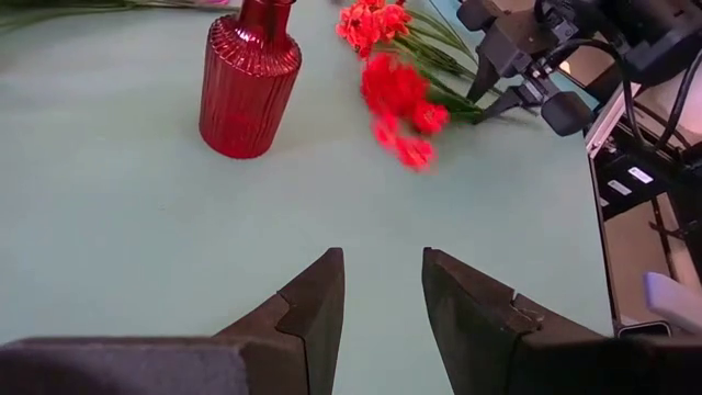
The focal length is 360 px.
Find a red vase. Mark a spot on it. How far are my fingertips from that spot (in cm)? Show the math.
Where the fingertips would meet: at (387, 263), depth ≈ 11.0 cm
Red vase: at (252, 53), depth ≈ 21.3 cm
Ahead = object depth − fingertip depth = 21.3 − 11.0 = 10.3 cm
Right of the fingertips ≈ -7.1 cm
Down from the fingertips ≈ -10.8 cm
Distance = √(ahead² + right² + down²) = √(10.3² + (-7.1)² + (-10.8)²) = 16.5 cm
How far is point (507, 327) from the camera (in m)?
0.06
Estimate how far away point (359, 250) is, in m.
0.28
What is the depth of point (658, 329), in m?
0.31
